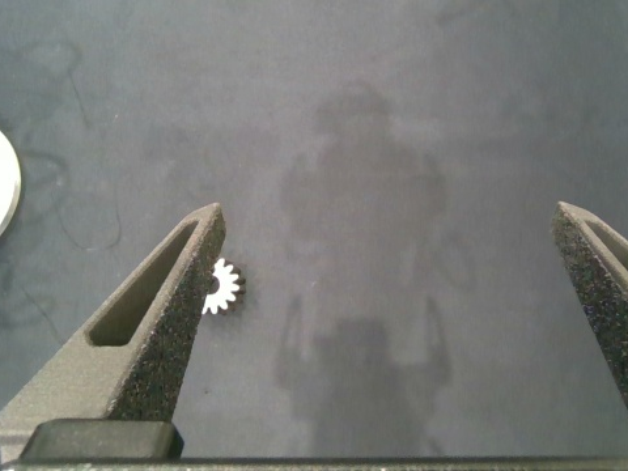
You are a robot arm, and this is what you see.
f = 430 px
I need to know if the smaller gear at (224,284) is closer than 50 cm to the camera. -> Yes
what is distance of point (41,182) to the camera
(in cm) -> Its depth is about 36.7 cm.
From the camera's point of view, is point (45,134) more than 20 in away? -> No
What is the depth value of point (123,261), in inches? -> 13.8 in from the camera.
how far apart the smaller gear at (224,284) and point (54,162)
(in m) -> I'd say 0.185 m.
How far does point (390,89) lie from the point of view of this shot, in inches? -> Approximately 14.3 in.
